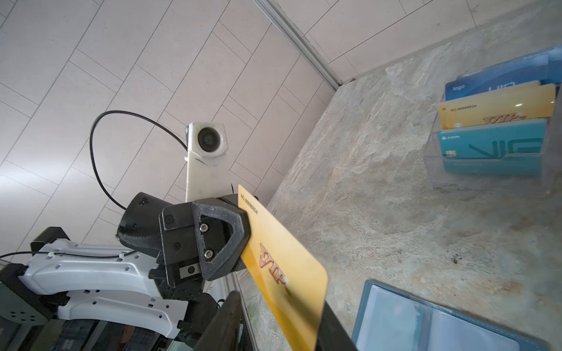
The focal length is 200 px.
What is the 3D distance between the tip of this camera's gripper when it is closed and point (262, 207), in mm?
44

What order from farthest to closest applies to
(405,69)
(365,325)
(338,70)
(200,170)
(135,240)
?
(338,70), (405,69), (365,325), (135,240), (200,170)

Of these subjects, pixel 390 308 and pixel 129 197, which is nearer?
pixel 390 308

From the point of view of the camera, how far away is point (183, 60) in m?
0.61

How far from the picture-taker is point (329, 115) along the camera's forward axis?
26.33 inches

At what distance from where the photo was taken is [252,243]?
0.12 metres

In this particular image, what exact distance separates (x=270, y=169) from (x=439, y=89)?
1.685 feet

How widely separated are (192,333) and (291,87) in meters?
0.73

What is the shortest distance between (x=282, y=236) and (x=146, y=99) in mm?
688

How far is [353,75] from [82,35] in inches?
31.36

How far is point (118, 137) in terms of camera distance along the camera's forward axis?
59.2 cm

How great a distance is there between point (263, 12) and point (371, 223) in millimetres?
697

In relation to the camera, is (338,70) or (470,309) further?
(338,70)

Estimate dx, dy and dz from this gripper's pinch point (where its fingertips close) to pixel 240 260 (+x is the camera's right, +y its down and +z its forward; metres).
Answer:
(-0.023, 0.003, 0.064)

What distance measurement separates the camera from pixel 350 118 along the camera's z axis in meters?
0.56

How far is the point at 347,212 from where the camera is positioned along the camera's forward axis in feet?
1.30

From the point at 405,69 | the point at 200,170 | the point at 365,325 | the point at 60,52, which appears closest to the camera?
the point at 200,170

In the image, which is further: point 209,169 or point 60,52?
point 60,52

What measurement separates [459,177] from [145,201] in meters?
0.41

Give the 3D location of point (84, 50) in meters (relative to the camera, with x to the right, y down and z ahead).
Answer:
(-0.503, -0.352, 0.534)

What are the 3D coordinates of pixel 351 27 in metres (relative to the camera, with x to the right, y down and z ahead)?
(0.221, -0.419, 0.545)

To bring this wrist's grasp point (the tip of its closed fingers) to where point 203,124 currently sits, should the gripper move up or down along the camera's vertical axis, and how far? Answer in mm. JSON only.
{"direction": "up", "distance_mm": 109}

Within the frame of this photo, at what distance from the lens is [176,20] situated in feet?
1.91

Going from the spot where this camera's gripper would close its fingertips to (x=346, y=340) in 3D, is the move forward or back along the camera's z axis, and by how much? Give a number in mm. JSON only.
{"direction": "back", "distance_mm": 30}

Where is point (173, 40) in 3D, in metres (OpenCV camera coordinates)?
(-0.290, -0.416, 0.588)

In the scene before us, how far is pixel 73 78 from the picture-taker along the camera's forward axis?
537 mm

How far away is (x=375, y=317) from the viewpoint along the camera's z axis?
0.26 metres
